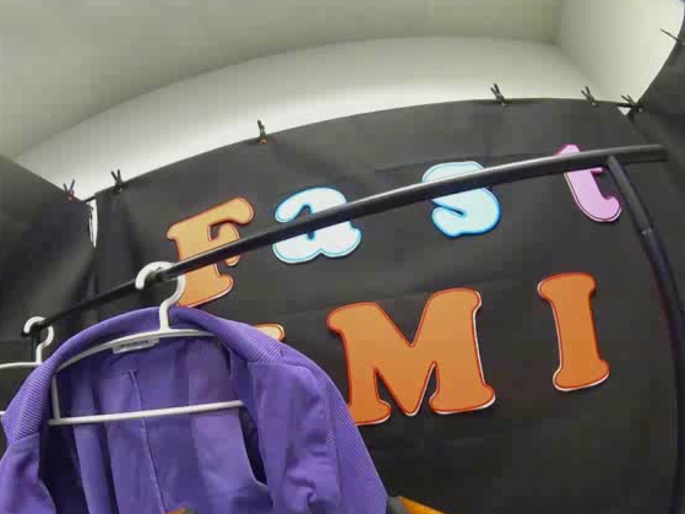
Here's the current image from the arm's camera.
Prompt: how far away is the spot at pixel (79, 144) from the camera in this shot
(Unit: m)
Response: Estimated at 2.257m.

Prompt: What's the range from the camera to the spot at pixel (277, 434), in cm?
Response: Approximately 39.2cm.

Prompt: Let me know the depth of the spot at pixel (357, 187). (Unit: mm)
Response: 1155mm or so.

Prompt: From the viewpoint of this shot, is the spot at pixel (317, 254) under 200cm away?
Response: Yes

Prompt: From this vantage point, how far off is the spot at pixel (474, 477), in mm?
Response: I'd estimate 769mm.

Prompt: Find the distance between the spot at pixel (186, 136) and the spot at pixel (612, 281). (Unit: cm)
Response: It comes to 214.8cm.

